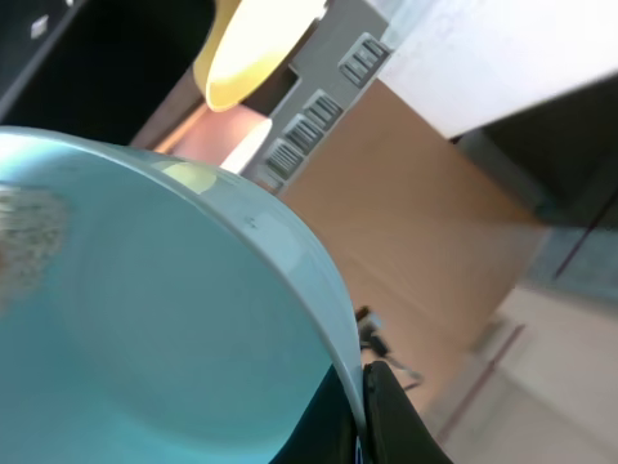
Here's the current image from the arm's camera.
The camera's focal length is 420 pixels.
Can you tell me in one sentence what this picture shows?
A tilted close-up shows a light blue rounded container at a dark gripper, with a yellow object, a grey slotted strip and a blurry tan surface behind it.
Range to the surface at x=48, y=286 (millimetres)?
130 millimeters
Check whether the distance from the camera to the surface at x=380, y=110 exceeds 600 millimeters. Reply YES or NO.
YES
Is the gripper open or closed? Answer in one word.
Closed
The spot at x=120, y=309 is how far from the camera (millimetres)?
136 millimeters
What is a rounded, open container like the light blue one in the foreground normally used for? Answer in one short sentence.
It is normally used for holding things such as food or drink.
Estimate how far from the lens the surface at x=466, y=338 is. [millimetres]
1147 millimeters
